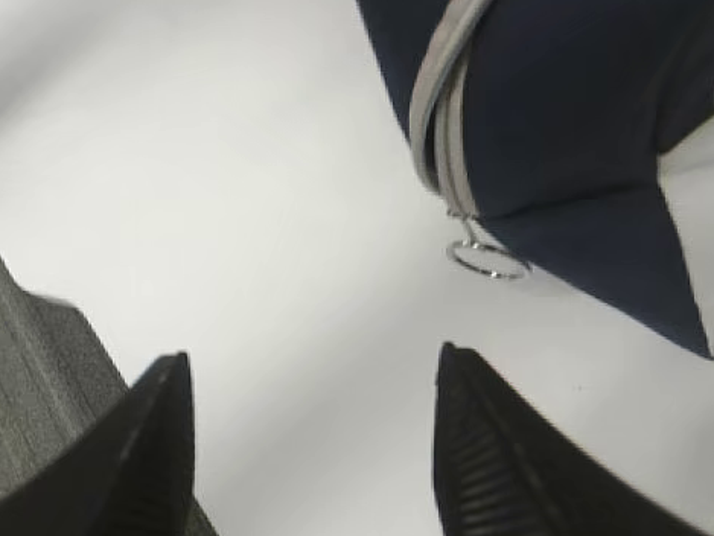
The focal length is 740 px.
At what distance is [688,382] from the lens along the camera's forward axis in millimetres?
279

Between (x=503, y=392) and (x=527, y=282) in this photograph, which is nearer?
(x=503, y=392)

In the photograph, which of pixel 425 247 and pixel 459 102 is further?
pixel 425 247

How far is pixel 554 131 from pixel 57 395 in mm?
1423

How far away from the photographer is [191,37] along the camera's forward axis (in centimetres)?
47.2

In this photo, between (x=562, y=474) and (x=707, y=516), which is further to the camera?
(x=707, y=516)

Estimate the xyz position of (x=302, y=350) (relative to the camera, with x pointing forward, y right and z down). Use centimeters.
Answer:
(34.8, -2.6, 3.9)

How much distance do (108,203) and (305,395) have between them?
0.188 metres

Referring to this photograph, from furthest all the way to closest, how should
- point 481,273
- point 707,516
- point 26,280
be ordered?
point 26,280, point 481,273, point 707,516

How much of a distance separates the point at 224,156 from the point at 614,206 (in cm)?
24.7

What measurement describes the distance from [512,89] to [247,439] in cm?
21.7

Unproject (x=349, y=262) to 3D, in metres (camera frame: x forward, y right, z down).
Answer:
(0.358, -0.004, -0.003)

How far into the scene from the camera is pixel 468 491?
101 millimetres

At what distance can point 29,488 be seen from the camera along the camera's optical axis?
79mm

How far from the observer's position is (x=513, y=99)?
0.187m

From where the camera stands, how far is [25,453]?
1.409m

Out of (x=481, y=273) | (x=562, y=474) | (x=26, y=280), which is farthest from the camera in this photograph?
(x=26, y=280)

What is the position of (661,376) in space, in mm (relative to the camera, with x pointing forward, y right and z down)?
(284, 111, 40)

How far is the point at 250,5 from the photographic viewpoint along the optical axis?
1.514 ft

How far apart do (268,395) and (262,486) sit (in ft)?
0.132

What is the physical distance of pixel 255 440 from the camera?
1.113 feet

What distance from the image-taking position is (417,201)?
13.99 inches

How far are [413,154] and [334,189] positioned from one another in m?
0.170
